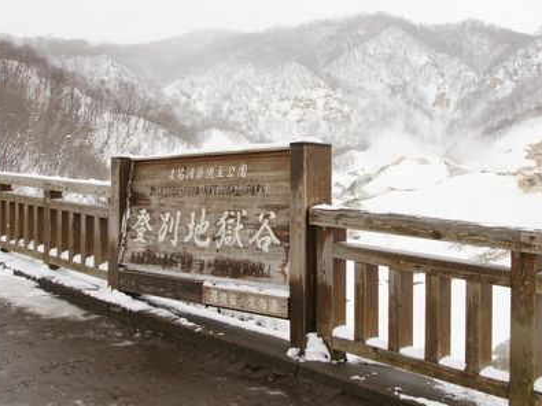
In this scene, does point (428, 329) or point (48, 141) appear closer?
point (428, 329)

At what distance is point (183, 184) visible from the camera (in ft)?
18.3

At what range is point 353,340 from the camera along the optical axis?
4106 millimetres

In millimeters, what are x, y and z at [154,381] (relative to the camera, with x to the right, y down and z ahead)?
(-760, 1177, 4213)

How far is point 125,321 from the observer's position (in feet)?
19.3

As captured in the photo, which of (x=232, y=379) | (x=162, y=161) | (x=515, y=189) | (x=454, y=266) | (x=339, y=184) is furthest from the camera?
(x=339, y=184)

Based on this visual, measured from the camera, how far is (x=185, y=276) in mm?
5344

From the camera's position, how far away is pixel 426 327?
3634 millimetres

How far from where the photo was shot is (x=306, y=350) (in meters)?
4.35

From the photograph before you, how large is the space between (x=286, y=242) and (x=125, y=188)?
233 centimetres

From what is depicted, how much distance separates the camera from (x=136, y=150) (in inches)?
2438

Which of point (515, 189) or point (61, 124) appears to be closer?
point (515, 189)

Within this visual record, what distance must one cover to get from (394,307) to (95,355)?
236 cm

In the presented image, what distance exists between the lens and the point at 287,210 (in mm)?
4560

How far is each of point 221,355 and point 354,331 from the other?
117 centimetres

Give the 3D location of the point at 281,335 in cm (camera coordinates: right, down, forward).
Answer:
(9, 104, 493)

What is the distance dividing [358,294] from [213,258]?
147 cm

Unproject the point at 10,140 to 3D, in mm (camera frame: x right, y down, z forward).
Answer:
(-16799, -4045, 42143)

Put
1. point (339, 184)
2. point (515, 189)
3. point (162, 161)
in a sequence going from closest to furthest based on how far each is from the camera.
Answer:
1. point (162, 161)
2. point (515, 189)
3. point (339, 184)

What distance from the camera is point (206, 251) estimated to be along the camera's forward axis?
5.19 m

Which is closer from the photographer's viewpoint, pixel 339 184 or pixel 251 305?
pixel 251 305

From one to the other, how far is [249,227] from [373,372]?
1476 millimetres

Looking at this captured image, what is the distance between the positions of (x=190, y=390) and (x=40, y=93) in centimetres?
5586
